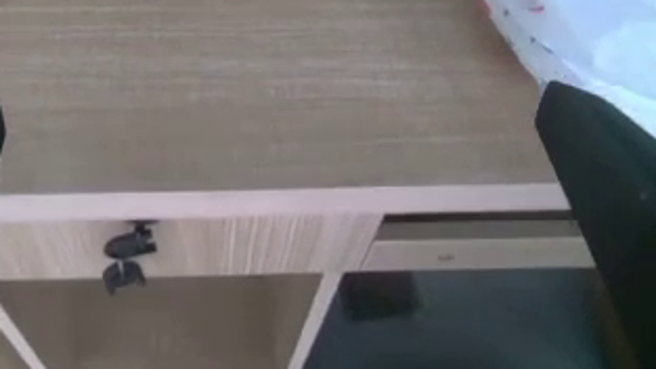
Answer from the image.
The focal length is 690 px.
The camera sees the spot at (491, 76) at a depth of 40 centimetres.
The estimated depth of the spot at (587, 317) from the camera is 107 centimetres.
distance from the spot at (193, 357) to the spot at (491, 76) is roughly 58 centimetres
The distance from the spot at (195, 105) to the spot at (587, 317) is 87 centimetres.
The z-distance from the camera to the spot at (193, 357) is 84 centimetres.
The camera is separated from the spot at (195, 105) by 35 centimetres.
Looking through the camera, the spot at (294, 181) is about 34 centimetres away.
